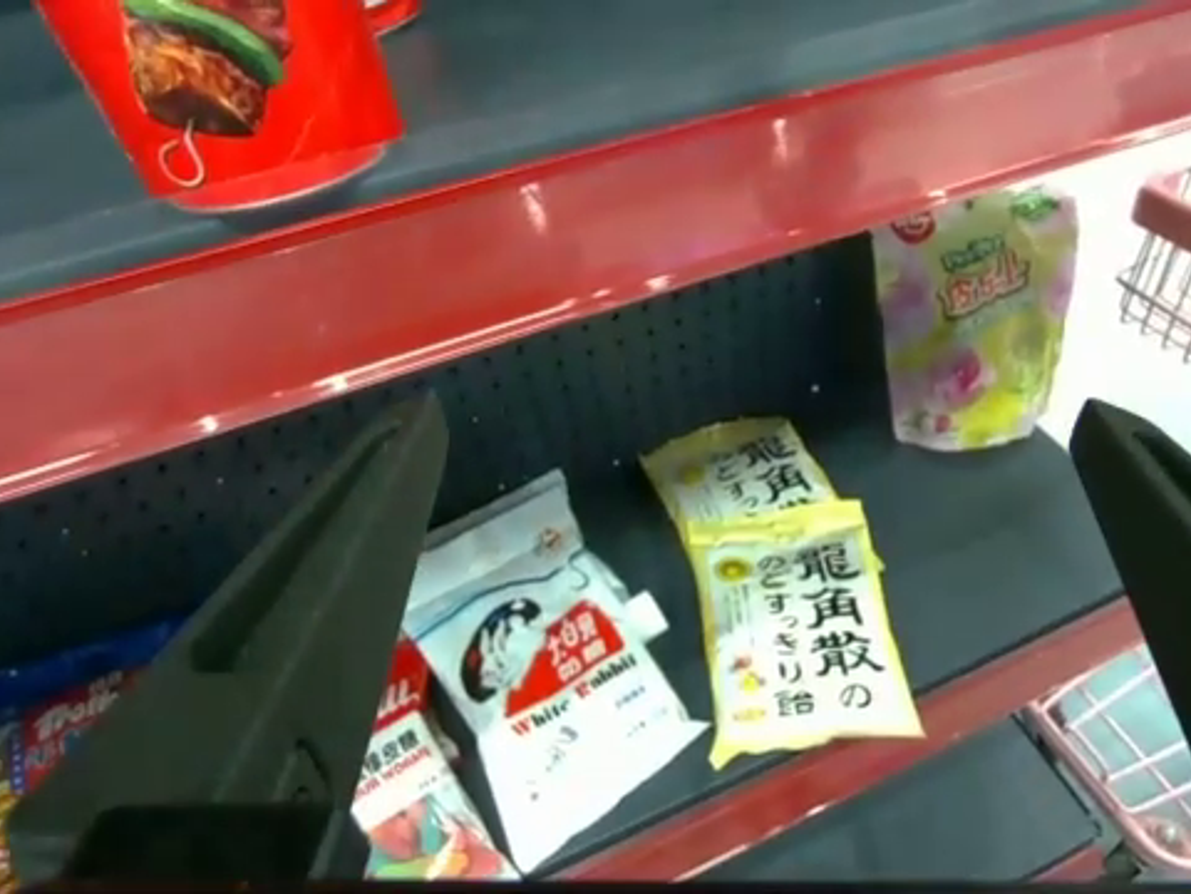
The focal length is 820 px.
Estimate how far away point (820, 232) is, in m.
0.232
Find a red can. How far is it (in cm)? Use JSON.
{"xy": [239, 85], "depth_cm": 17.5}
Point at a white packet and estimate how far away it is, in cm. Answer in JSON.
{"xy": [519, 629], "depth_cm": 54.1}
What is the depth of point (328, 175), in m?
0.194
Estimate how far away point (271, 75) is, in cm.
17.7
